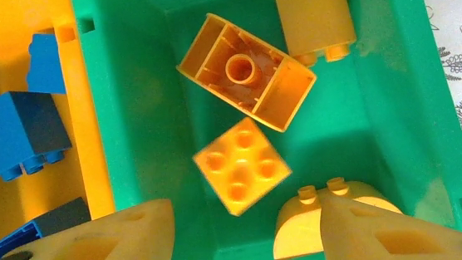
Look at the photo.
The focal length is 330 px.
As the camera sees it, on which side, right or left, is the smooth brick at (x=312, y=7) free to be touched without a sideways swipe also catching the square brick at (x=241, y=178)?
Options: left | right
right
Reading the picture downward from its upper edge, which comes last, the rounded brick at (x=303, y=228) or the smooth brick at (x=312, y=7)?
Options: the smooth brick | the rounded brick
the rounded brick
If a sheet were pulled sideways across the picture so it covered the square brick at (x=241, y=178) before the smooth brick at (x=312, y=7), which side would it come from, right or left?
Options: right | left
left
